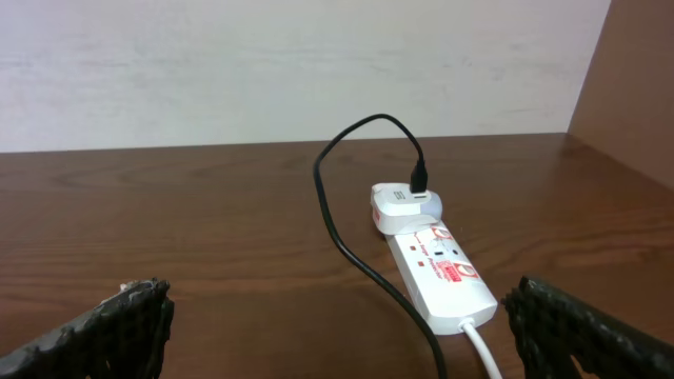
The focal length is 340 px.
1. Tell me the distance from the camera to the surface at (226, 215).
42 centimeters
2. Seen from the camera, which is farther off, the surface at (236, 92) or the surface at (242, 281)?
the surface at (236, 92)
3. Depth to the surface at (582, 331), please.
7 centimeters
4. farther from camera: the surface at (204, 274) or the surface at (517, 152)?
the surface at (517, 152)
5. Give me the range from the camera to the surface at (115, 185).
48 centimeters
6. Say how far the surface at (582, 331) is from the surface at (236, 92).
57 centimeters
